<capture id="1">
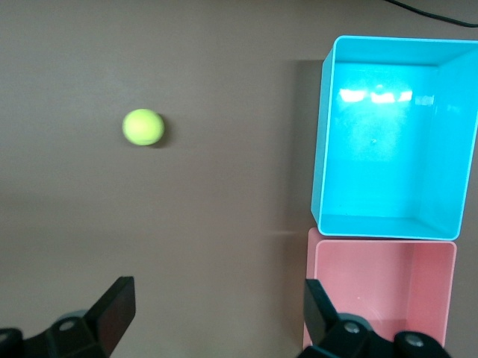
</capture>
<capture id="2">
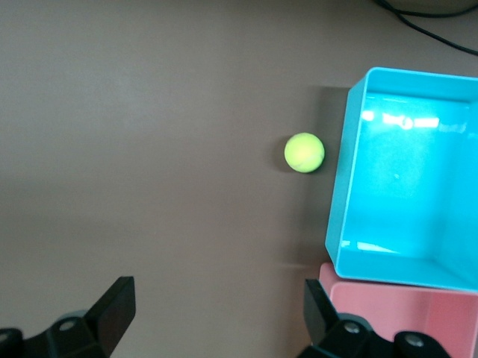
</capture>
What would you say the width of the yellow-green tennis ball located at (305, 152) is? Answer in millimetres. 66 millimetres
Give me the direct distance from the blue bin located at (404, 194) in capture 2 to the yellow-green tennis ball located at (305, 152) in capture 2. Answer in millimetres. 223 millimetres
